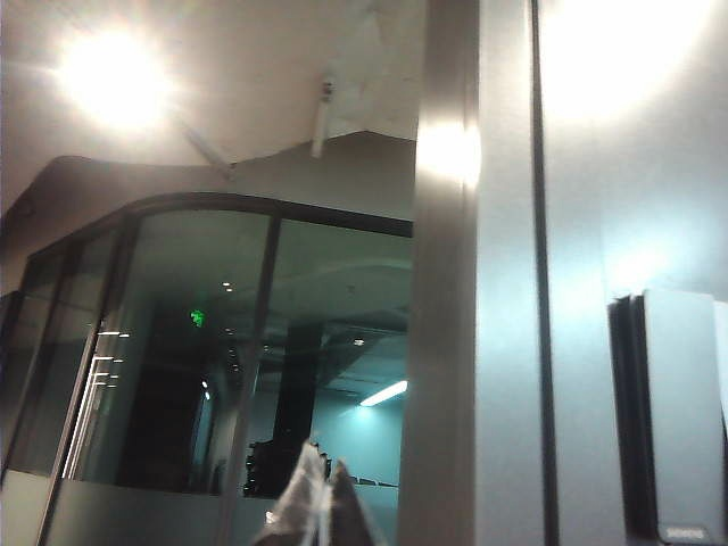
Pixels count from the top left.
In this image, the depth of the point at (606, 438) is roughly 0.17 metres.
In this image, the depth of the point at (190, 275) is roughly 2.84 metres.
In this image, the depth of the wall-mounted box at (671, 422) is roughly 0.18 metres.
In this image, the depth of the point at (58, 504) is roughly 2.57 metres.
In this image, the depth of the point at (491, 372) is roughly 0.17 metres.
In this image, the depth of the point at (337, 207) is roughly 2.64 metres.
